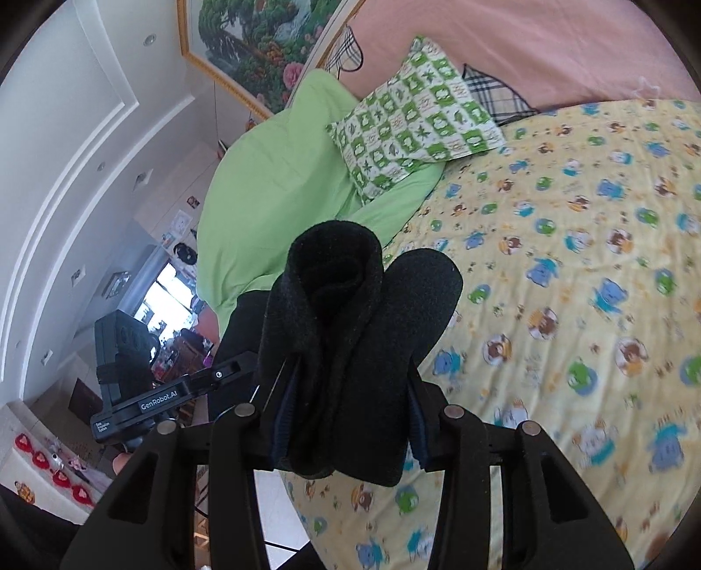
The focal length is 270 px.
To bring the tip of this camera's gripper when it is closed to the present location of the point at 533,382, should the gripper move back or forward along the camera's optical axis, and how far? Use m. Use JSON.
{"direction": "forward", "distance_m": 0.040}

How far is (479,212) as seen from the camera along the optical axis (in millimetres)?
338

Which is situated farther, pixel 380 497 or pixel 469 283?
pixel 469 283

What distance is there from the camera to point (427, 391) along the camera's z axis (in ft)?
0.30

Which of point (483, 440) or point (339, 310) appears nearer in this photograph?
point (483, 440)

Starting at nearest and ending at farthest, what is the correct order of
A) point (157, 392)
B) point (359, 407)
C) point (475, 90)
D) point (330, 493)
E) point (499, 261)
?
point (359, 407), point (157, 392), point (330, 493), point (499, 261), point (475, 90)

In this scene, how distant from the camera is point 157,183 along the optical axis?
2.27 m

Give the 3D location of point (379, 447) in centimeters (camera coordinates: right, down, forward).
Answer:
(1.2, 6.1, 9.0)

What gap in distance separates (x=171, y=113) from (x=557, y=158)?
2577 mm

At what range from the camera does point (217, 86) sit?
1.30 meters

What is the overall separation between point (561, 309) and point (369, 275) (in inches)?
7.40

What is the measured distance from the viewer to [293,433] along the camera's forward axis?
9.8 cm

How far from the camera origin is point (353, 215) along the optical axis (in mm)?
558

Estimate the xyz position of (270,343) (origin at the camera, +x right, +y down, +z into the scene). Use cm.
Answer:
(-3.4, 2.4, 11.3)

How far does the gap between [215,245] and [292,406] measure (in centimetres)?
68.3

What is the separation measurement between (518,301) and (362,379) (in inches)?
7.97

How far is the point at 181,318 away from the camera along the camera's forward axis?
3873 mm

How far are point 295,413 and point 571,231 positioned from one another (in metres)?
0.30

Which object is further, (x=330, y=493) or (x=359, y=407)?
(x=330, y=493)

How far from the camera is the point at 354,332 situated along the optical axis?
0.361ft

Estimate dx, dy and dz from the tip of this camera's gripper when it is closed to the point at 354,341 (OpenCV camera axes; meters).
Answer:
(0.002, -0.015, -0.020)

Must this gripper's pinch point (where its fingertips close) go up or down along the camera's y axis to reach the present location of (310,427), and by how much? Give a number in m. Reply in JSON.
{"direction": "down", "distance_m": 0.020}

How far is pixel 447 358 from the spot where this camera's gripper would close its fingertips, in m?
0.16

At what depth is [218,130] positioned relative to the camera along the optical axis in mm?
1983

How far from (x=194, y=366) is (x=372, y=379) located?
15.316 ft

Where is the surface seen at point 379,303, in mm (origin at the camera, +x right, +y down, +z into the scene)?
(14, 7, 118)

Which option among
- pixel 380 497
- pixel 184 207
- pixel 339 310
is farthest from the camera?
pixel 184 207
